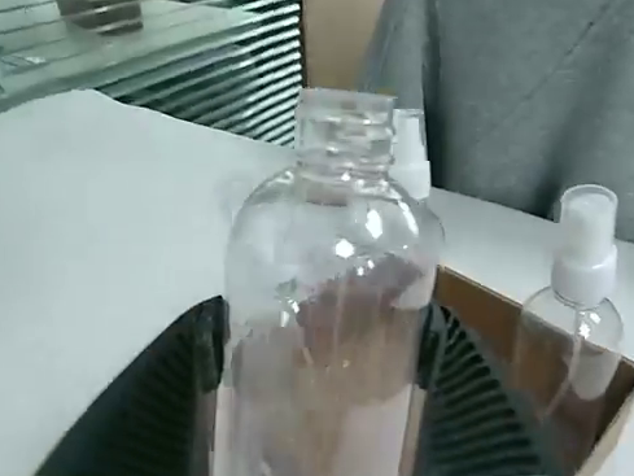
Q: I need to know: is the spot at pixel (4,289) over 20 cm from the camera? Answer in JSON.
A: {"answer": true}
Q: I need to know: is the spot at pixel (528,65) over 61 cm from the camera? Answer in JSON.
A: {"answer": false}
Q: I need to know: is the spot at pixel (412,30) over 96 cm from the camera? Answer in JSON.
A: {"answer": false}
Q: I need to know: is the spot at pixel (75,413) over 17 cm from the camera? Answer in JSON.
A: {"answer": true}
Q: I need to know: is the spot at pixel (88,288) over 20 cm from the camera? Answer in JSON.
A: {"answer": true}
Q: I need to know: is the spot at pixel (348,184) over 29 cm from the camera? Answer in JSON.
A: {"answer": false}
